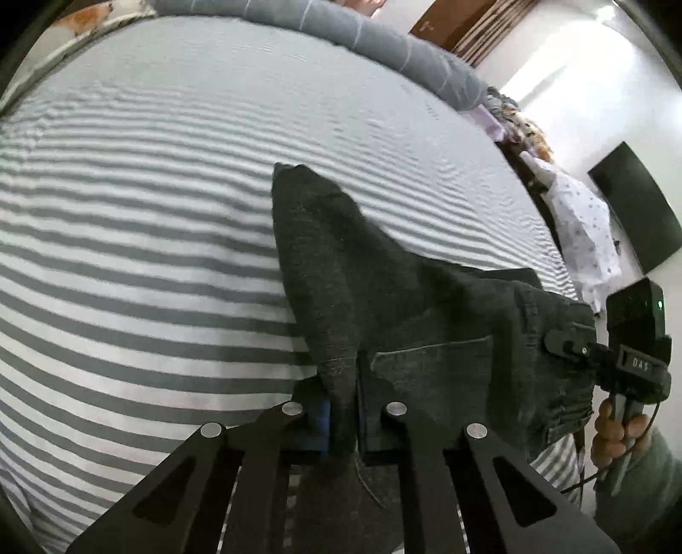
Input: is the spot at pixel [218, 266] further away than 8.3 cm from cam
True or false?
Output: True.
Input: How far is it from the spot at pixel [237, 321] over to the spot at pixel [136, 282] in centimetres?
Output: 6 cm.
Input: Of the spot at pixel [237, 321] and the spot at pixel [207, 160], which is a longer way from the camera?
Output: The spot at pixel [207, 160].
Input: Is the spot at pixel [325, 372] in front of the spot at pixel [233, 312], as seen from the camera? True or false?
Output: True.
Input: how far apart the spot at pixel [325, 372] and the spot at pixel [187, 398]
I need it in centimetres.
Output: 7 cm.
Input: Find the depth of the spot at pixel [187, 398]. I need it in centimetres.
Output: 10 cm.
Input: What's the camera depth reading for the spot at pixel [136, 282] in centimetres?
Output: 11 cm.
